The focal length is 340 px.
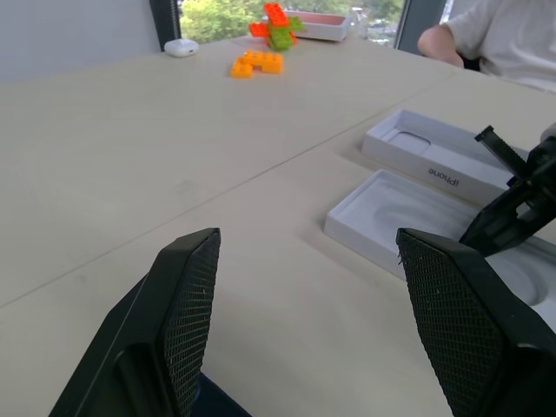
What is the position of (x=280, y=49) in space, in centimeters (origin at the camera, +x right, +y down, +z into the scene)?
(0.0, -28.2, 58.8)

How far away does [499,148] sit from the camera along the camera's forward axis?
23.0 cm

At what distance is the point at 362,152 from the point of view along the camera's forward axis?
1.171 feet

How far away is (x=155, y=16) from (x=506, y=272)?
2.558 ft

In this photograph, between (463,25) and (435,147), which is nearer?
(435,147)

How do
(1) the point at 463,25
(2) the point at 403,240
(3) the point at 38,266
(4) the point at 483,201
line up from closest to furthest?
(2) the point at 403,240, (3) the point at 38,266, (4) the point at 483,201, (1) the point at 463,25

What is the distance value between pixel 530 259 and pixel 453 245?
225mm

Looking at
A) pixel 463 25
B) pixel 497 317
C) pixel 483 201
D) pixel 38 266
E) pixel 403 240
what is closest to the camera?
pixel 497 317

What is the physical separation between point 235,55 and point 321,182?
368 mm

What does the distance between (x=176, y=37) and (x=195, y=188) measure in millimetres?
578

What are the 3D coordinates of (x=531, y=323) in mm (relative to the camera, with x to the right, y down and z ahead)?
(44, 20, 59)

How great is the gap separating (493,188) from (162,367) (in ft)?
1.020

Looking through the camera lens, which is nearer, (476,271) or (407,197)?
(476,271)

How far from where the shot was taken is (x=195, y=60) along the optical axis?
54.4 centimetres

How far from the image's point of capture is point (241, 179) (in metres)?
0.310

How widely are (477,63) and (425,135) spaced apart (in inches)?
25.81

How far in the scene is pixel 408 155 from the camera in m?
0.326

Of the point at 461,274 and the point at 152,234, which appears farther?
the point at 152,234

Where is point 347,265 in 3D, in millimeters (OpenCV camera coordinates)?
(48, 39, 242)

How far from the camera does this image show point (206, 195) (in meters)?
0.291

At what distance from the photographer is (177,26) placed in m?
0.721

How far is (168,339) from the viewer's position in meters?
0.061

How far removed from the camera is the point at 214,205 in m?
0.282
